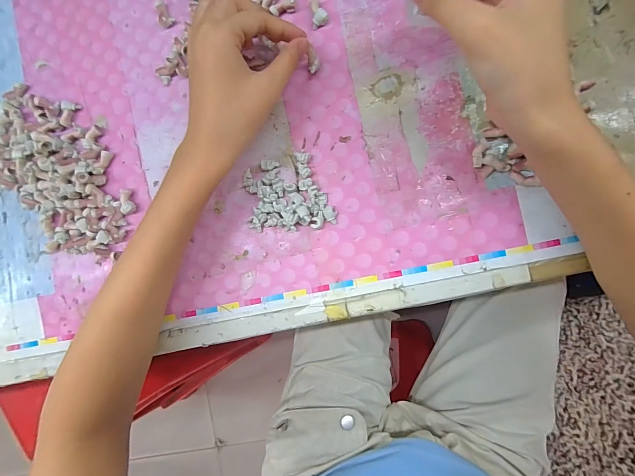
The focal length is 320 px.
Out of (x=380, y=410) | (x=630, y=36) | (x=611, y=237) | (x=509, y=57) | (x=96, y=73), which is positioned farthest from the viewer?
(x=380, y=410)

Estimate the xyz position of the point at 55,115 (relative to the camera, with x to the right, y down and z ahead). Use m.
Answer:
(-0.244, -0.115, 0.307)

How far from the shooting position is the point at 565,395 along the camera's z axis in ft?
1.961

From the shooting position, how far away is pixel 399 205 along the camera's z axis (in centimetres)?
25.7

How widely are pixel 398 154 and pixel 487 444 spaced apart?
0.385 meters

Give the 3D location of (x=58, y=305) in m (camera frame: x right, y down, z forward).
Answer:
(-0.240, 0.062, 0.308)

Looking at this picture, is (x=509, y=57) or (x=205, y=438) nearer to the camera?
(x=509, y=57)

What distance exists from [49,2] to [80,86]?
3.73 inches

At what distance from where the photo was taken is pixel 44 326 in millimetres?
311

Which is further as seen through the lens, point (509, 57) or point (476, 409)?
point (476, 409)

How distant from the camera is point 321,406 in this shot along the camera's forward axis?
0.440m

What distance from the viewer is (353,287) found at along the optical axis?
0.263m

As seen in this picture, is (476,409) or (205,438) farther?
(205,438)

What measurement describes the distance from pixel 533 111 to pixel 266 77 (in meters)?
0.167

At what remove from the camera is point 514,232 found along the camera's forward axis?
0.794 feet

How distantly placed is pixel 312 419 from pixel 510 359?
0.897 ft

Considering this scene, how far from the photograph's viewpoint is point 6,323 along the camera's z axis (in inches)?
12.59

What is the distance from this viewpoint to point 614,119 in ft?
0.750

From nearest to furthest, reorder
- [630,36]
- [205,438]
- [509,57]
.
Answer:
[509,57] < [630,36] < [205,438]

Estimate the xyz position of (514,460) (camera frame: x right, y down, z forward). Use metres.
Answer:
(0.243, 0.274, 0.395)

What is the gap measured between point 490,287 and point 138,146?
1.070 ft

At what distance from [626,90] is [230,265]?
13.10 inches

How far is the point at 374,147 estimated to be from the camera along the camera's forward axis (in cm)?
26.2
